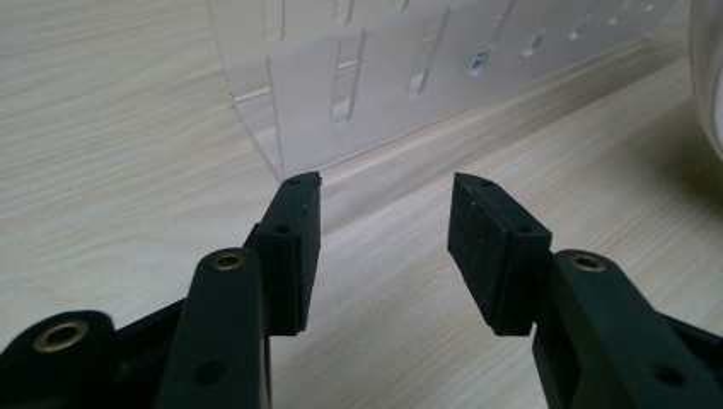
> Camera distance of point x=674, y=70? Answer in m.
Approximately 0.254 m.
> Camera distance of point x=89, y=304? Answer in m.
Approximately 0.133 m.
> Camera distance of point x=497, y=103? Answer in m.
Approximately 0.216 m.
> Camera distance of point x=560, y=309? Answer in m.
Approximately 0.068 m.
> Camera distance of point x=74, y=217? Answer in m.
Approximately 0.152 m.
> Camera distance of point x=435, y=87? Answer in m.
Approximately 0.174 m.
